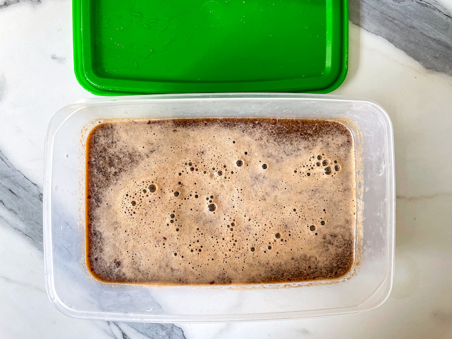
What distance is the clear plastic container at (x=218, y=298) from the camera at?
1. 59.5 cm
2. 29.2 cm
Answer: 2
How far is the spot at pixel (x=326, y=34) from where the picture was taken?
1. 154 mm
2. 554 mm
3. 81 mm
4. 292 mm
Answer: 4
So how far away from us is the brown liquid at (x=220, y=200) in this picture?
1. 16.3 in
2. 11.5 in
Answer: 2
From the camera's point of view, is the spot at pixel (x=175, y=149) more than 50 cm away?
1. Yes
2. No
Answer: 2
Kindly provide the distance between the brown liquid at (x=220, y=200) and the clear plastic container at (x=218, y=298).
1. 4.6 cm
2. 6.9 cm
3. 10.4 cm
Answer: 2
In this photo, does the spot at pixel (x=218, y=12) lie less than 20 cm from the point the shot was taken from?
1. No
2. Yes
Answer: 1
